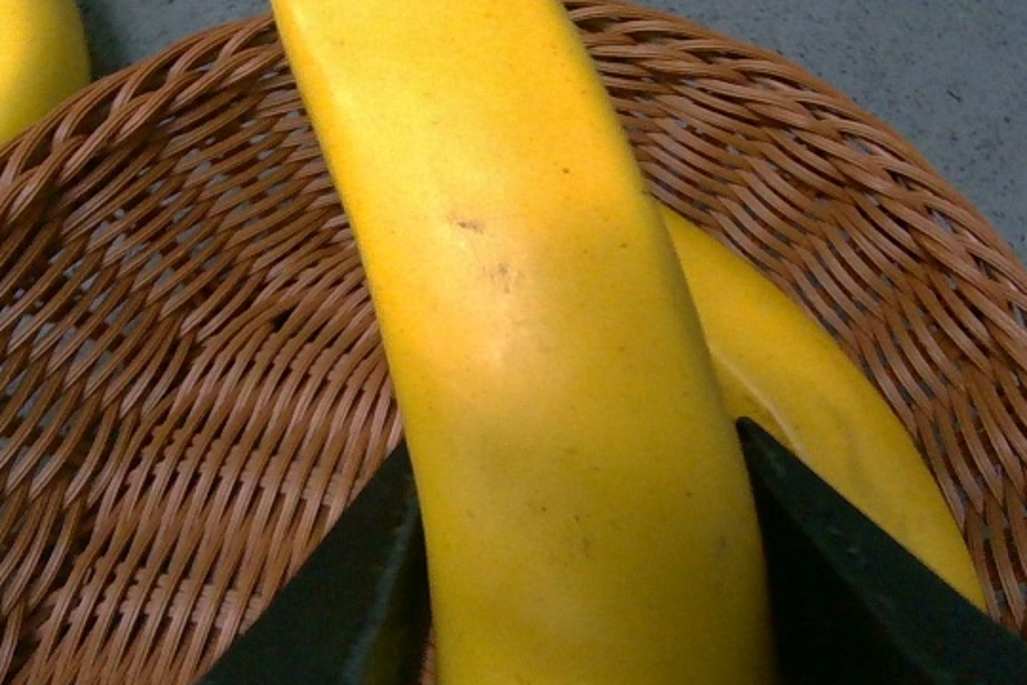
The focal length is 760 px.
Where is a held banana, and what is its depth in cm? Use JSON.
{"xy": [508, 278], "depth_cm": 7.1}
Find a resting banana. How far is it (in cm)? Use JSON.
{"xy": [833, 389], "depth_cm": 15.8}
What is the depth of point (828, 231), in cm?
18.4
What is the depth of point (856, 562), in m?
0.07
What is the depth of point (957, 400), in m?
0.17
